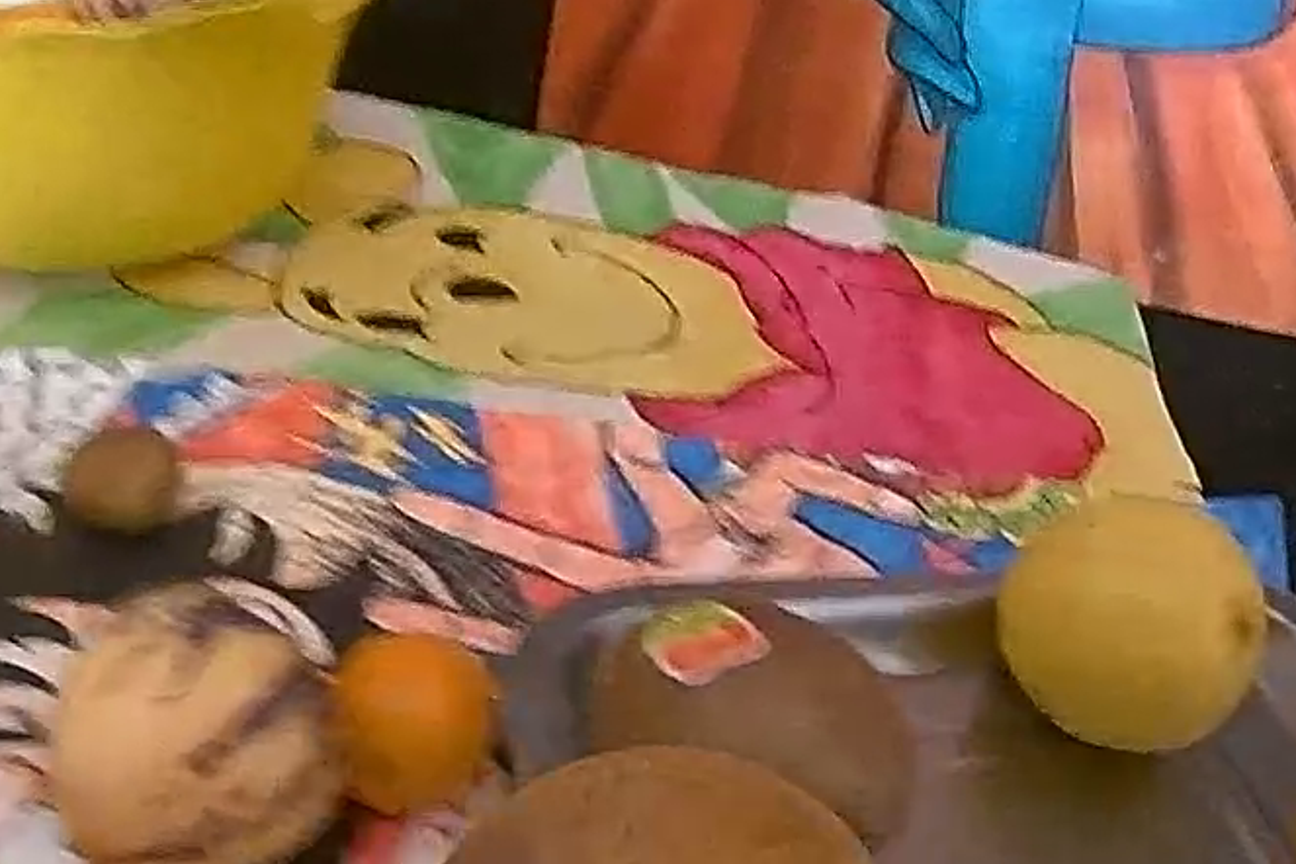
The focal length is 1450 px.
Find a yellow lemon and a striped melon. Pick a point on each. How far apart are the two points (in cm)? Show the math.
Yellow lemon: at (1128, 618), depth ≈ 28.4 cm
Striped melon: at (186, 761), depth ≈ 21.8 cm
Offset across the image ≈ 17.1 cm
Depth offset = 28.4 − 21.8 = 6.6 cm
Straight-line distance = √(offset across the image² + depth offset²) = √(17.1² + 6.6²) = 18.3 cm
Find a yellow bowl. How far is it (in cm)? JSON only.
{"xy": [65, 135], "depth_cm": 37.6}
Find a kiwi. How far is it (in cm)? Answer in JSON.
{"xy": [763, 714], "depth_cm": 24.2}
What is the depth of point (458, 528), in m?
0.346
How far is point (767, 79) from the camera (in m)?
0.781
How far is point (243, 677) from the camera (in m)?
0.226
